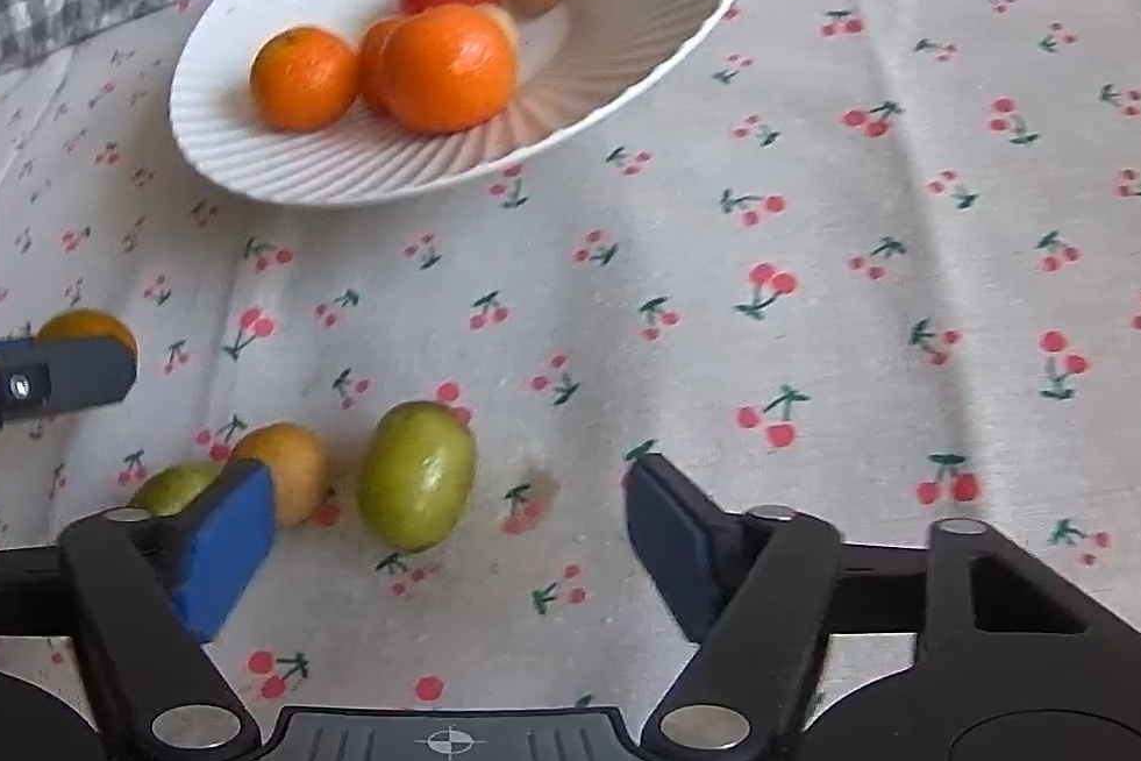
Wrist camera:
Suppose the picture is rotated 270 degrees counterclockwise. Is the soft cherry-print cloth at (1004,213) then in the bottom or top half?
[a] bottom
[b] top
a
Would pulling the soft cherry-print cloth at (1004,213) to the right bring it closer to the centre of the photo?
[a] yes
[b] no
b
